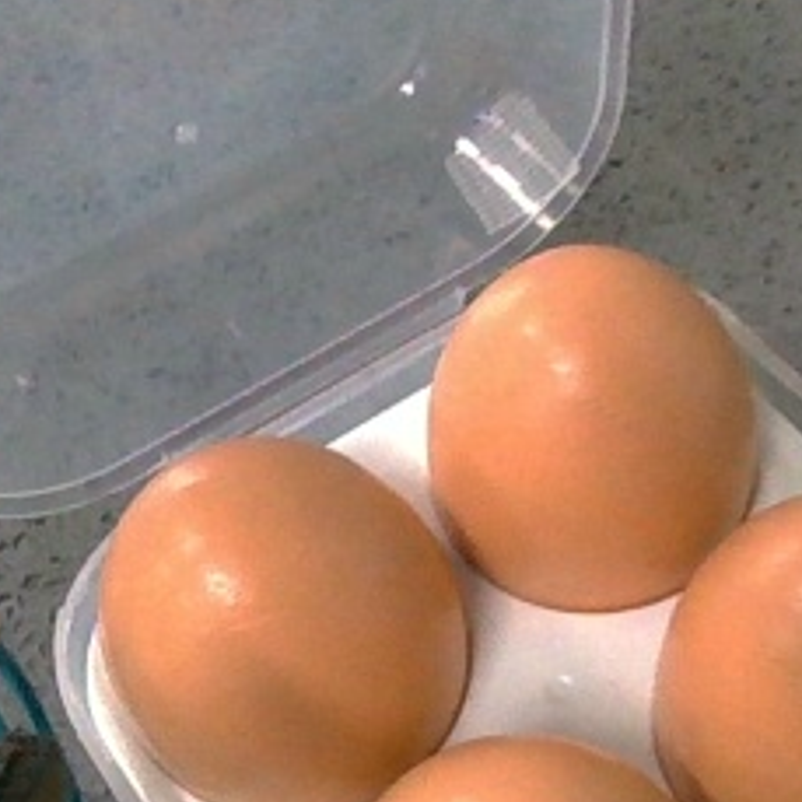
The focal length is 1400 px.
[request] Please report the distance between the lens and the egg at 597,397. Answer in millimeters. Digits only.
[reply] 164
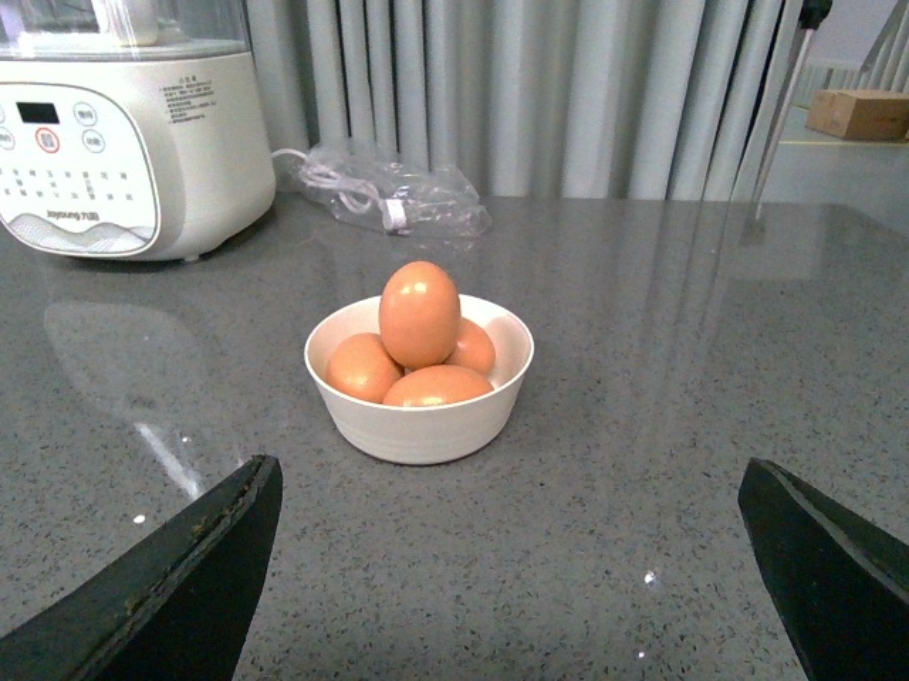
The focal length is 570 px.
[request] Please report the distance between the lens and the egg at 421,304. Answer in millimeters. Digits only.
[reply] 278
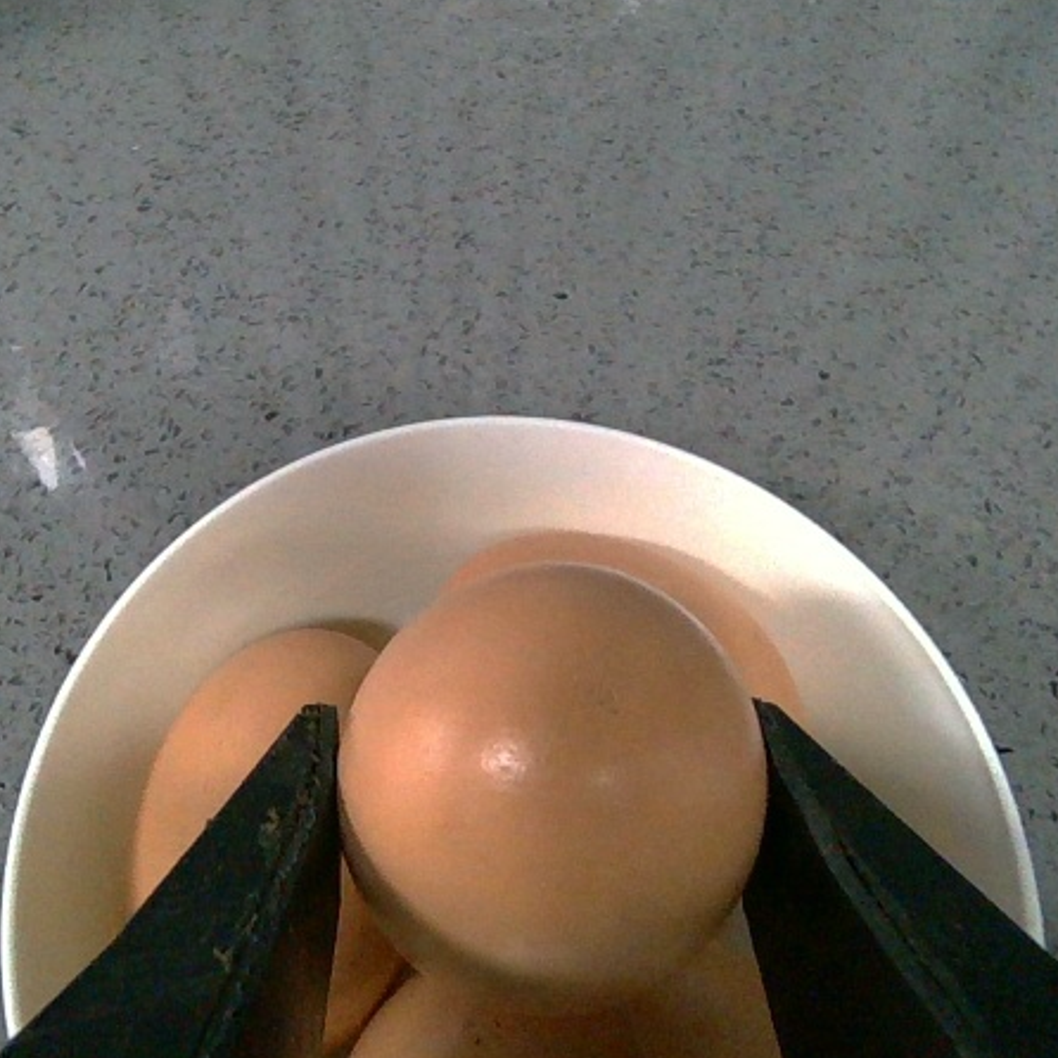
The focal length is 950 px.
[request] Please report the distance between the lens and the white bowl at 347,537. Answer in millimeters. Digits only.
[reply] 140
